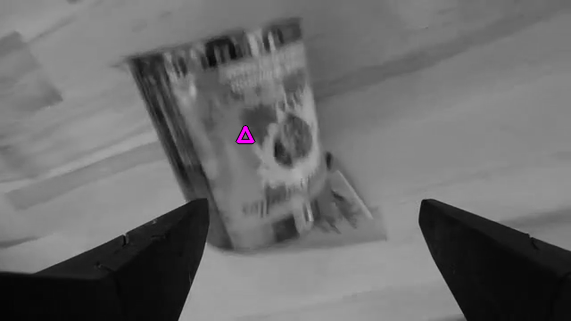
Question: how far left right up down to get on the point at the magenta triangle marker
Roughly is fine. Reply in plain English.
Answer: 3 centimetres to the left and 3 centimetres up to line up with the point at the magenta triangle marker.

